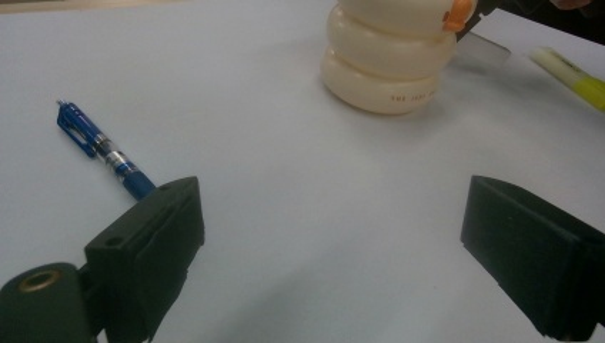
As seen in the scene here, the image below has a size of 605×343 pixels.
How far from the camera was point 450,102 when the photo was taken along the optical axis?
286 mm

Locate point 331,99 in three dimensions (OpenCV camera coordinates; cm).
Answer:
(2.4, -6.2, 26.4)

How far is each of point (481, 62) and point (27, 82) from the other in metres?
0.440

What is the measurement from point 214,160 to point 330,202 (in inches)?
3.05

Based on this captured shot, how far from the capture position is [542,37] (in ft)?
1.484

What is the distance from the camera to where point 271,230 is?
0.544ft

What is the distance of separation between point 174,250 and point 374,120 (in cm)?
20.5

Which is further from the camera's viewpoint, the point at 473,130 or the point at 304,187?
the point at 473,130

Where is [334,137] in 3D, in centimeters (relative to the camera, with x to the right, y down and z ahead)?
(2.3, -2.5, 22.8)

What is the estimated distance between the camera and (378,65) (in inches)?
8.66

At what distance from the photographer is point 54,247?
0.145m

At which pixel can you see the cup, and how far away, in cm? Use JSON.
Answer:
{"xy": [388, 60], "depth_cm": 21.6}

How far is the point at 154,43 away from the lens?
294mm

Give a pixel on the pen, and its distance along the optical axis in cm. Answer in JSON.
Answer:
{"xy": [107, 150], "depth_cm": 18.1}

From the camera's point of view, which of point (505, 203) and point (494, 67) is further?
point (494, 67)

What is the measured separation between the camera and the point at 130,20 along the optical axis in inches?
12.71

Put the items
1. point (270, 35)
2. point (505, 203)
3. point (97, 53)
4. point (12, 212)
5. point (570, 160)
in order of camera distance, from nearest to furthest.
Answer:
1. point (505, 203)
2. point (12, 212)
3. point (570, 160)
4. point (97, 53)
5. point (270, 35)

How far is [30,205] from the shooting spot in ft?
0.523

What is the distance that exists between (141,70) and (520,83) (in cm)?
37.8
